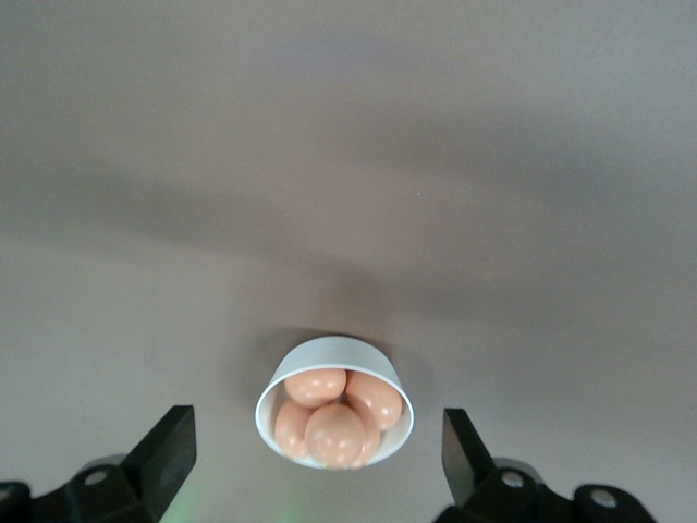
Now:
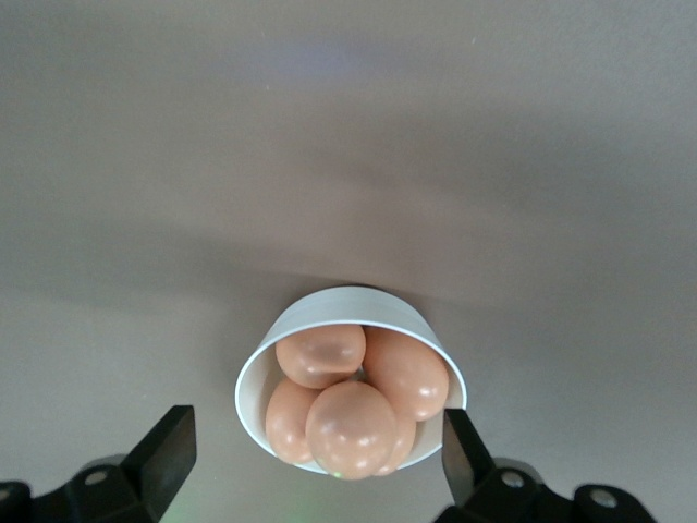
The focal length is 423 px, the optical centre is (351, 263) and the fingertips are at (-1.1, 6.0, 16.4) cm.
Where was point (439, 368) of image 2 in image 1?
[396, 397]
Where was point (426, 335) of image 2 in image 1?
[387, 374]
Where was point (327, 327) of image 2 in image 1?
[320, 369]
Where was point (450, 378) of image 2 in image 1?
[402, 404]
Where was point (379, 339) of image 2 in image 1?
[355, 376]
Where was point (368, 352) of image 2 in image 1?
[347, 384]
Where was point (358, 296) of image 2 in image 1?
[342, 346]
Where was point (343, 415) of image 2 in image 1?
[329, 426]
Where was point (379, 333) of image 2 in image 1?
[355, 373]
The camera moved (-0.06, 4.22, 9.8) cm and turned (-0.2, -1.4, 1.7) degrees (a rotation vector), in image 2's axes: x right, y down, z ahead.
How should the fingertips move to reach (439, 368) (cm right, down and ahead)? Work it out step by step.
Match in image 1: (396, 397)
Lens distortion: small
With the camera's turn undone = (396, 397) rotated by (0.2, 1.4, -1.7) degrees = (410, 394)
Shift in x = 410 - 439 = -29 px
Pixels from centre = 410 - 351 = 59 px
Depth = (focal length * move right - pixels from centre * move ahead) / shift = (423 * (-0.06) - 59 * 9.8) / (-29) = (-25.38 - 578.2) / (-29) = -603.58 / (-29) = 20.8 cm
Right of the camera = (x - centre x) * depth / focal length = (439 - 351) * 20.8 / 423 = 4.3 cm
Down from the camera = (y - centre y) * depth / focal length = (368 - 263) * 20.8 / 423 = 5.2 cm
From the fingertips = (right, down, depth) - fingertips = (4.3, 5.2, 20.8) - (-1.1, 6.0, 16.4) = (5.4, -0.8, 4.4) cm
If I closed now, would that point be between the fingertips? no
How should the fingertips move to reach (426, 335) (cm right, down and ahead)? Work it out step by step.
Match in image 1: (387, 374)
Lens distortion: small
With the camera's turn undone = (387, 374) rotated by (0.2, 1.4, -1.7) degrees = (401, 371)
Shift in y = 371 - 335 = 36 px
Pixels from centre = 371 - 263 = 108 px
Depth = (focal length * move down - pixels from centre * move ahead) / shift = (423 * 4.22 - 108 * 9.8) / 36 = (1785.06 - 1058.4) / 36 = 726.66 / 36 = 20.2 cm
Right of the camera = (x - centre x) * depth / focal length = (426 - 351) * 20.2 / 423 = 3.6 cm
Down from the camera = (y - centre y) * depth / focal length = (335 - 263) * 20.2 / 423 = 3.4 cm
From the fingertips = (right, down, depth) - fingertips = (3.6, 3.4, 20.2) - (-1.1, 6.0, 16.4) = (4.7, -2.6, 3.8) cm
If I closed now, would that point be between the fingertips? no
